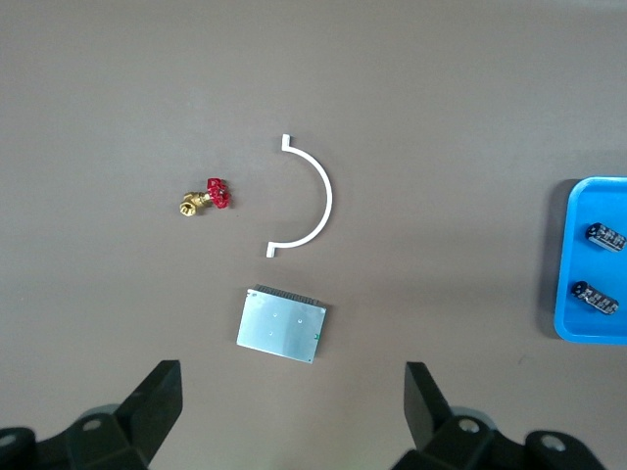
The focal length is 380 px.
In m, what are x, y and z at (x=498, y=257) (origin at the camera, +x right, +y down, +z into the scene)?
(0.298, 0.029, 0.621)

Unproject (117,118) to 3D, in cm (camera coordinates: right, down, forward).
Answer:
(-33.0, -19.9, 62.4)

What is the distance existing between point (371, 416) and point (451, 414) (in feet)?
2.02

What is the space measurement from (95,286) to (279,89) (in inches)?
18.35

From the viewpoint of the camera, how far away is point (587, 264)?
0.61 m

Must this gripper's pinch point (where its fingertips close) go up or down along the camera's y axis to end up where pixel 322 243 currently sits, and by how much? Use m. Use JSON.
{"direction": "up", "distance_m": 0.055}

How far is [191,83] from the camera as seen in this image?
61.0 cm

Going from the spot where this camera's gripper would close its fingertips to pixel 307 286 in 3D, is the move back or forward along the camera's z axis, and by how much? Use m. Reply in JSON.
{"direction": "forward", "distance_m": 0.481}

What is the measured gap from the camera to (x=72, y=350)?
0.68 metres

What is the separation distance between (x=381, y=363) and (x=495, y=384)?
0.652 feet

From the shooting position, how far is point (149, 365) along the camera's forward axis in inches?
26.77

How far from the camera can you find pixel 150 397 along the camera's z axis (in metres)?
0.12

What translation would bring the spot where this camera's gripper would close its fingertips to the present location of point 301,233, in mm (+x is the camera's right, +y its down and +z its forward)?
(-15, -72, 469)

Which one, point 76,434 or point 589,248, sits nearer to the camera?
point 76,434

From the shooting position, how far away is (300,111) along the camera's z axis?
23.88 inches

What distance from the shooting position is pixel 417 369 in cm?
14.0

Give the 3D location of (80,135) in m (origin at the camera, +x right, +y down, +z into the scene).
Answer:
(-0.395, -0.174, 0.630)

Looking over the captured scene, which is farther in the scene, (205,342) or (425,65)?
(205,342)

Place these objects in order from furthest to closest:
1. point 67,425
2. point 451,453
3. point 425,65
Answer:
point 67,425
point 425,65
point 451,453

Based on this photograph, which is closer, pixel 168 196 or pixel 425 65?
pixel 425 65

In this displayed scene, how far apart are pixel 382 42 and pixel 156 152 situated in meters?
0.40

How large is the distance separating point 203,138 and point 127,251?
23.5 cm

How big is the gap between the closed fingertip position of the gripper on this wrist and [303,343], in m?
0.47

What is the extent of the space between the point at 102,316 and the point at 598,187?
85.1 cm

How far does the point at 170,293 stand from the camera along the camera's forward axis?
2.164 ft

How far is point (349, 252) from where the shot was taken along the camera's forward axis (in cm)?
63.3

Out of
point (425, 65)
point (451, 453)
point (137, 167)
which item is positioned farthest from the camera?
point (137, 167)
